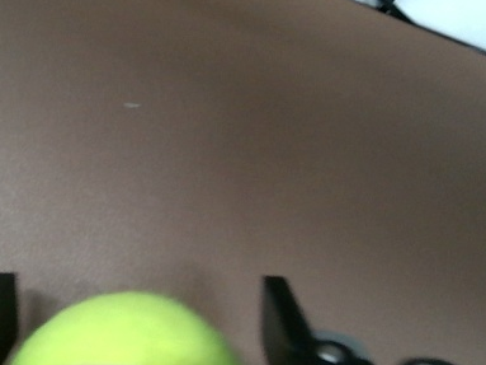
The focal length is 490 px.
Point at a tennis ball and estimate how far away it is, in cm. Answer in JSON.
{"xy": [126, 354], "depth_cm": 11.7}
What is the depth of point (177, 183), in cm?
17.9
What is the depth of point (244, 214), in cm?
17.6
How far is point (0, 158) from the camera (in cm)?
17.6
